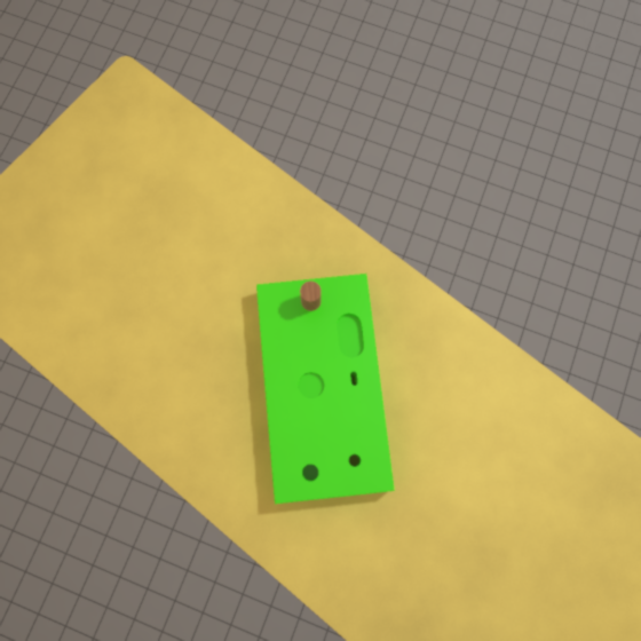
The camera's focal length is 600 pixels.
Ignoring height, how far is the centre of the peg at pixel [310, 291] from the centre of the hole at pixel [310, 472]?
4.3 inches

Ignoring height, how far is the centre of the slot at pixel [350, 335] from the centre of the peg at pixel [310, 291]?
1.4 inches

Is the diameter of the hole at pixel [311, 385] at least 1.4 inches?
No

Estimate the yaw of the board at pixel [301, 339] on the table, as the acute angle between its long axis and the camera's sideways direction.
84 degrees

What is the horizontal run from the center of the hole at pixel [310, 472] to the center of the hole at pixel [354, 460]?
1.1 inches

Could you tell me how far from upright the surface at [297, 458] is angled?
90 degrees

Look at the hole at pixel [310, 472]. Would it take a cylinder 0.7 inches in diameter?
No

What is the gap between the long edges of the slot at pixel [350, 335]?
0.6 inches

